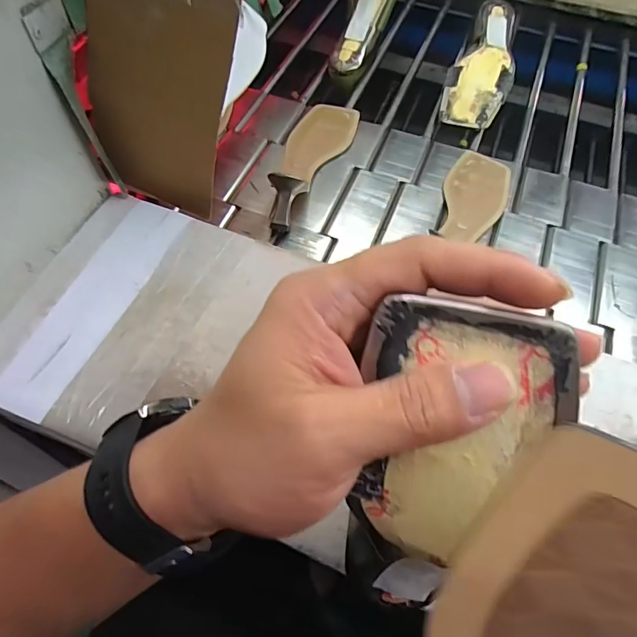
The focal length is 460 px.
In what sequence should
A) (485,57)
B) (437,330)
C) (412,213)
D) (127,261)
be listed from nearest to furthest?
(437,330) → (127,261) → (412,213) → (485,57)

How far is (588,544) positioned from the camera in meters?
0.120

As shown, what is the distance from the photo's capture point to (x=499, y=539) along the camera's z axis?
0.128 meters

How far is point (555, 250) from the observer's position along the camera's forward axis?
0.556 metres

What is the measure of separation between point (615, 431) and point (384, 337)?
13.44 inches

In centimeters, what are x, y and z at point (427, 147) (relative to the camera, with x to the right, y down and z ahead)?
(15.2, -23.9, 64.1)

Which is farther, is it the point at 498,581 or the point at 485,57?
the point at 485,57

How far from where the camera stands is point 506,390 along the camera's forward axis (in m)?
0.141

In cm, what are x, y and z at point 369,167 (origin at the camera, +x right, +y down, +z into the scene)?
(6.9, -20.5, 61.9)

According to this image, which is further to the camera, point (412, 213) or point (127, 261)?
point (412, 213)

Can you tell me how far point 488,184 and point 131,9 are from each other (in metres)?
0.444

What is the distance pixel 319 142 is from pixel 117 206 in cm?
28.2

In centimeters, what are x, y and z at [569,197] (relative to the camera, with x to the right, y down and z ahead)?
(33.0, -15.9, 60.7)

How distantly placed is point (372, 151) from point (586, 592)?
1.954ft

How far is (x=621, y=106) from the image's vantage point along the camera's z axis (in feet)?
2.354

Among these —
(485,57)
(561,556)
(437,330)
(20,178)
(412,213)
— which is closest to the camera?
(561,556)

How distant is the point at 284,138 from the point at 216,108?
0.235 meters

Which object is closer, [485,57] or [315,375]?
[315,375]

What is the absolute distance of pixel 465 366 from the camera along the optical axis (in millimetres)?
146

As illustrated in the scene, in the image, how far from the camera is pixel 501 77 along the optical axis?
25.62 inches

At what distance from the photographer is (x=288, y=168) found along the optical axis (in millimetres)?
596

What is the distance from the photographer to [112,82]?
417 millimetres

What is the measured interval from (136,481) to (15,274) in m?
0.328
